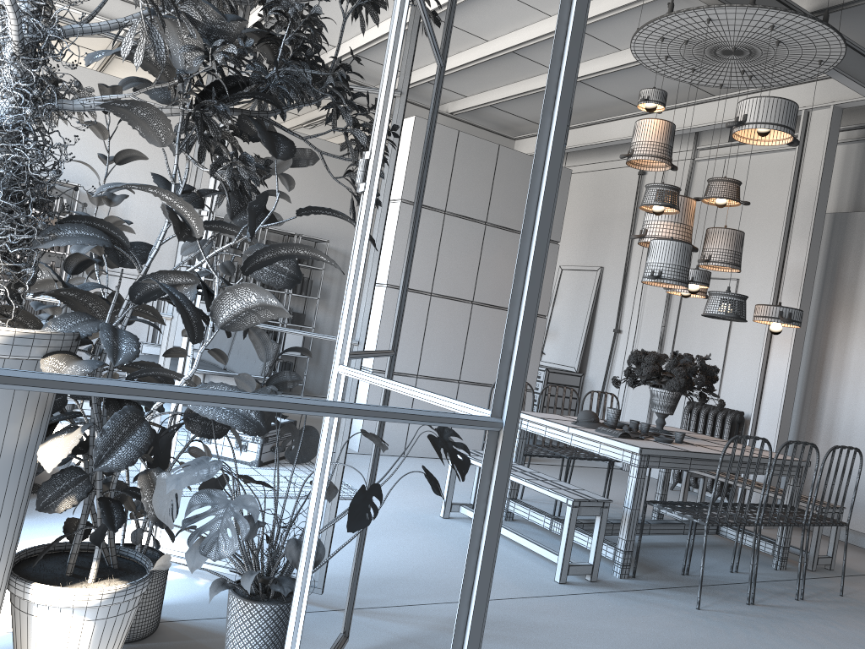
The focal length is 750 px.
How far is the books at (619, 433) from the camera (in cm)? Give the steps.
Endpoints: (595, 428), (644, 440)
True span ≈ 32.3 cm
Apparent span = √((644 - 595)² + (440 - 428)²) = 50 px
Distance from the camera = focal length · true span / apparent span = 750 · 32.3 / 50 = 484.5 cm
